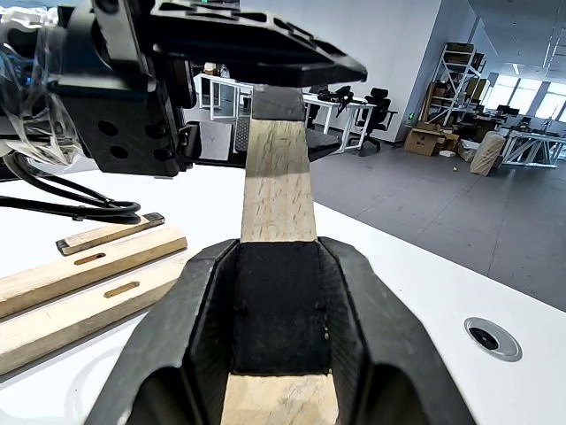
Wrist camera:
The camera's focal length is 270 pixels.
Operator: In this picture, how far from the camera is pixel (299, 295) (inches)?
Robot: 3.4
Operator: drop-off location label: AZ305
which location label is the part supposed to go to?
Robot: It should go to AZ305.
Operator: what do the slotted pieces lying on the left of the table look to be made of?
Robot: They look to be made of light-coloured wood.
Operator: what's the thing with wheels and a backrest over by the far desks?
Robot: An office chair.
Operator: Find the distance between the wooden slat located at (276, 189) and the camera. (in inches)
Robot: 4.4
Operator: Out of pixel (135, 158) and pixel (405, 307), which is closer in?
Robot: pixel (405, 307)
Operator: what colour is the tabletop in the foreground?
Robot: White.
